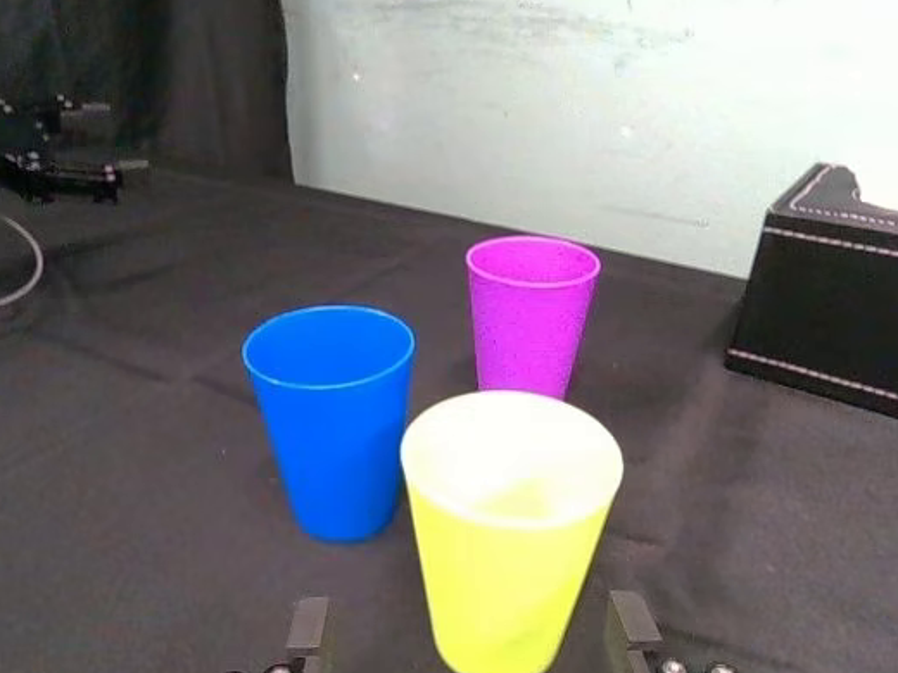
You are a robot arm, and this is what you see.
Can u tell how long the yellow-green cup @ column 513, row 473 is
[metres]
0.092 m.
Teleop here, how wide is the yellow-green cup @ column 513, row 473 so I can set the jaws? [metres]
0.054 m.
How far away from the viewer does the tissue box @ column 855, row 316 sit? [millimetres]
346 mm.
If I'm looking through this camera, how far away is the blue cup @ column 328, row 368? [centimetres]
29.1 cm.
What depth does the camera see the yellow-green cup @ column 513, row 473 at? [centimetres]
22.8 cm.
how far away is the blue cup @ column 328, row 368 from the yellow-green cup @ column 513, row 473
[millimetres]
103 mm.
